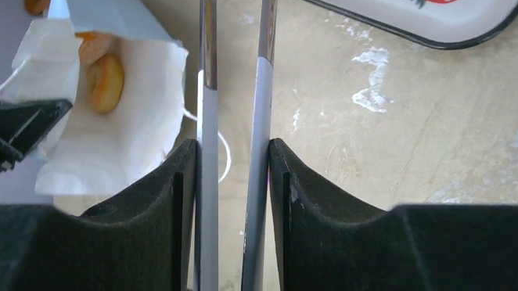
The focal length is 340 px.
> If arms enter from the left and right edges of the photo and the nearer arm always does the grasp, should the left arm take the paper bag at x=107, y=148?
Yes
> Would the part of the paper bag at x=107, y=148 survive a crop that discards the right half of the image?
Yes
